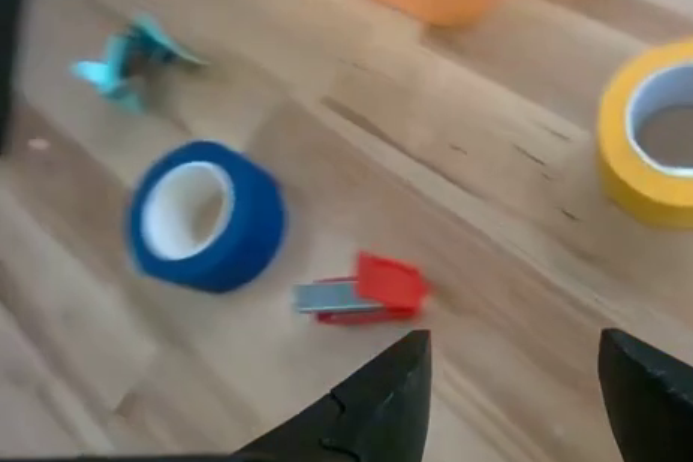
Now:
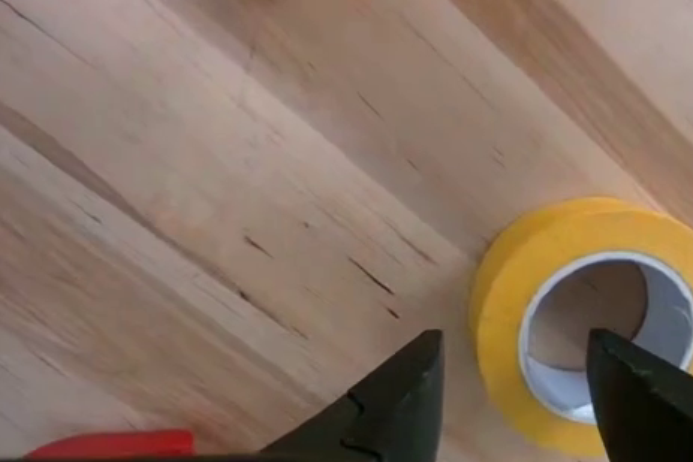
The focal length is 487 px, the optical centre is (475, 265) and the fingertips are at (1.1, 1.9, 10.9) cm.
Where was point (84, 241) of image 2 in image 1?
[370, 165]
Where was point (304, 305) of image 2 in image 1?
[487, 180]
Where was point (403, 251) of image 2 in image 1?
[550, 137]
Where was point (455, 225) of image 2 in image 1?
[580, 116]
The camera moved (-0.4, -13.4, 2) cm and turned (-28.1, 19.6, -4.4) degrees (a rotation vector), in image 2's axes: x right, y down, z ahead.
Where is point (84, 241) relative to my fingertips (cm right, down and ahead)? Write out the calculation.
In image 1: (370, 165)
Lens distortion: small
Without the rotation = (370, 165) rotated by (28.1, -19.6, 4.4) degrees = (125, -216)
Parallax in y = -216 − 241 = -457 px
Pixels from centre = -216 − 265 = -481 px
Depth = (focal length × move down − pixels from centre × move ahead) / parallax = (487 × (-13.4) − (-481) × 2) / (-457) = (-6525.8 − (-962)) / (-457) = -5563.8 / (-457) = 12.2 cm
Right of the camera ≈ -10.0 cm
Down from the camera ≈ -0.6 cm
From the fingertips = (right, down, depth) − fingertips = (-10.0, -0.6, 12.2) − (1.1, 1.9, 10.9) = (-11.1, -2.5, 1.3) cm
Between the fingers? no
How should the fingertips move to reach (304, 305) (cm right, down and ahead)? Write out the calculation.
In image 1: (487, 180)
Lens distortion: small
Without the rotation = (487, 180) rotated by (28.1, -19.6, 4.4) degrees = (312, -139)
Parallax in y = -139 − 305 = -444 px
Pixels from centre = -139 − 265 = -404 px
Depth = (focal length × move down − pixels from centre × move ahead) / parallax = (487 × (-13.4) − (-404) × 2) / (-444) = (-6525.8 − (-808)) / (-444) = -5717.8 / (-444) = 12.9 cm
Right of the camera = (x − centre x) × depth / focal length = (304 − 475) × 12.9 / 487 = -4.5 cm
Down from the camera = (y − centre y) × depth / focal length = (305 − 265) × 12.9 / 487 = 1.1 cm
From the fingertips = (right, down, depth) − fingertips = (-4.5, 1.1, 12.9) − (1.1, 1.9, 10.9) = (-5.6, -0.8, 2.0) cm
Between the fingers? no
